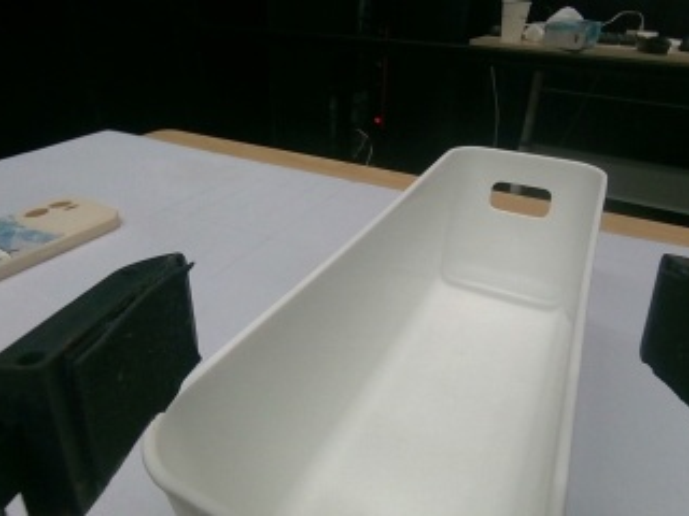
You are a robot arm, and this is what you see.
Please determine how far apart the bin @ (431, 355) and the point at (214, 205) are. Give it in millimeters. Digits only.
285
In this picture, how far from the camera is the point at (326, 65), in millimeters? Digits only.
1675
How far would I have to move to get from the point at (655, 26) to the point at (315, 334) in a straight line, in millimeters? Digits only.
1735
